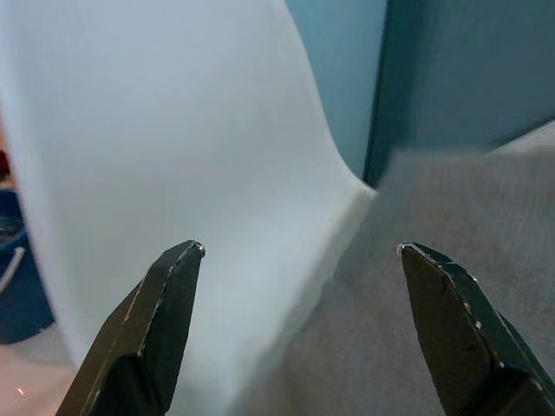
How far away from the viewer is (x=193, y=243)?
105mm

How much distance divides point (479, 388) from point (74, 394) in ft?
0.248

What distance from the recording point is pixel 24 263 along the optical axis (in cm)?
72.6

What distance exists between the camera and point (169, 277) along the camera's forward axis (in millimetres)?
83

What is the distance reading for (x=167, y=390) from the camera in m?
0.079

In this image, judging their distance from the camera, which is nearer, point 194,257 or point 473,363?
point 473,363

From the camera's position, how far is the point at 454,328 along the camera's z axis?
80 millimetres

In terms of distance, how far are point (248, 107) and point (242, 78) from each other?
3.0cm

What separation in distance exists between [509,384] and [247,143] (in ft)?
1.107

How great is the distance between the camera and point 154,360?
7.3cm

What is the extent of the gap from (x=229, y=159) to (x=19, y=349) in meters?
0.825

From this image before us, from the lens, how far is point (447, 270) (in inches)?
3.44

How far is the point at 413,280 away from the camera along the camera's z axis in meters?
0.105

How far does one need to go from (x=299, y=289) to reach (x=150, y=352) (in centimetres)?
30.1

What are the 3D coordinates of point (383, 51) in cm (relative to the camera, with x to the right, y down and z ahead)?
(16.2, -24.5, 55.8)

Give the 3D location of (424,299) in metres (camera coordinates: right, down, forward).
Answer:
(0.039, 0.026, 0.097)

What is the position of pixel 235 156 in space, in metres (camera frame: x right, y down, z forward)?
(-0.047, -0.052, 0.366)

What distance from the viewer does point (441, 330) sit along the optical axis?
86mm
